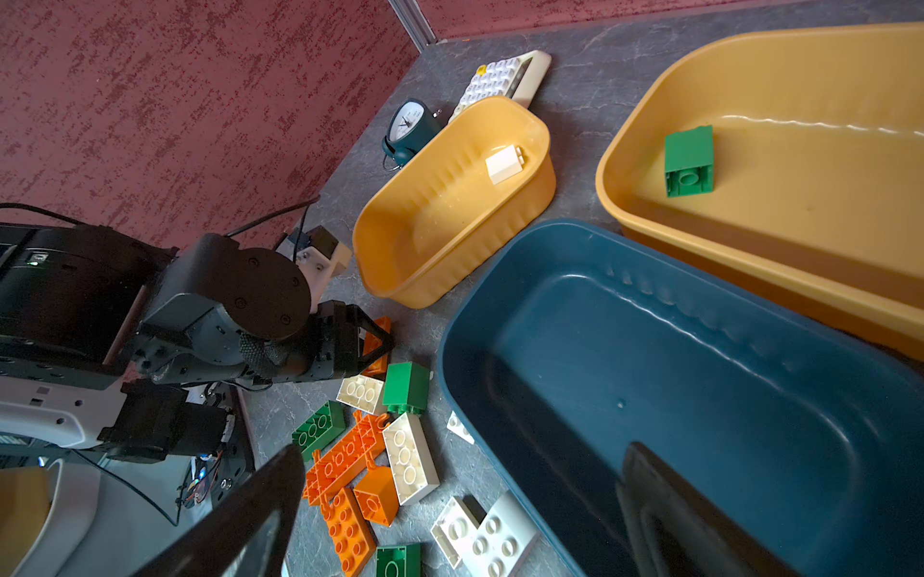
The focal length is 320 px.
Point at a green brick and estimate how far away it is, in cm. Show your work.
Position in the image: (405, 391)
Endpoints: (384, 386), (428, 389)
Span in pixels = sqrt((428 - 384)^2 + (389 - 386)^2) = 44 px
Actual span: about 4.4 cm
Distance = focal length * actual span / span in pixels = 320 * 4.4 / 44 = 32.0 cm
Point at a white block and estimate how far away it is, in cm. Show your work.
Position in the image: (405, 443)
Endpoints: (389, 463), (430, 453)
Span in pixels = sqrt((430 - 389)^2 + (463 - 453)^2) = 42 px
Actual span: about 4.0 cm
Distance = focal length * actual span / span in pixels = 320 * 4.0 / 42 = 30.5 cm
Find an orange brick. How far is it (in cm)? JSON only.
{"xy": [348, 527], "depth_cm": 30.1}
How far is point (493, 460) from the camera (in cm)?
20.5
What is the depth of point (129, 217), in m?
0.558
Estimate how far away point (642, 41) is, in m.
0.382
